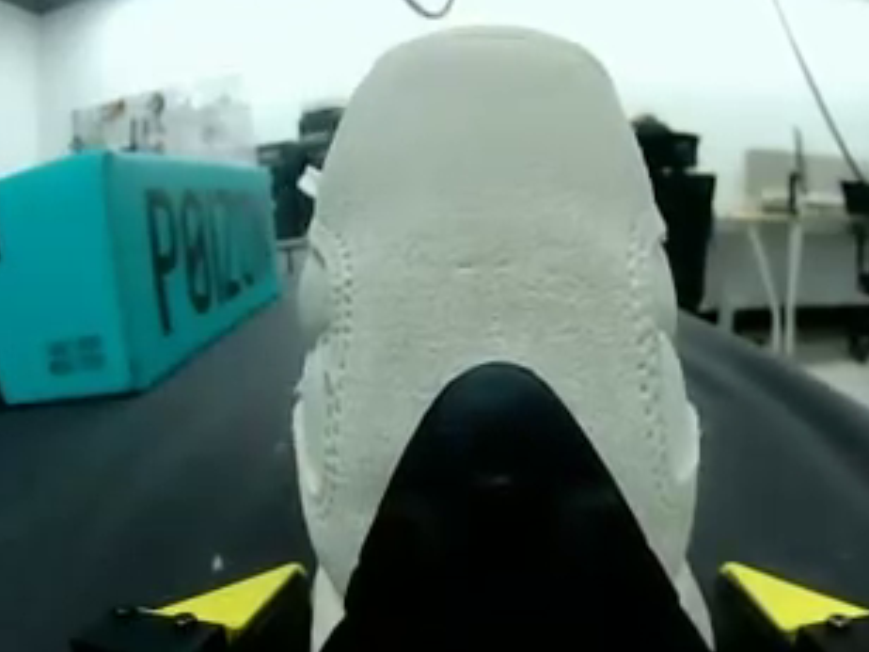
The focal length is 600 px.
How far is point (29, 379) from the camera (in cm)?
30.9
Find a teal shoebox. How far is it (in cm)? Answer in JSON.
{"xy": [66, 280], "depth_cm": 29.6}
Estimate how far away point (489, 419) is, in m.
0.08
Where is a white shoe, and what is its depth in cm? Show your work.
Position in the image: (486, 224)
Edges: (312, 351), (672, 330)
Span in pixels = √((672 - 312)² + (351 - 330)²) = 361 px
Real span ≈ 6.0 cm
Depth = focal length · real span / span in pixels = 600 · 6.0 / 361 = 10.0 cm
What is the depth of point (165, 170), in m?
0.37
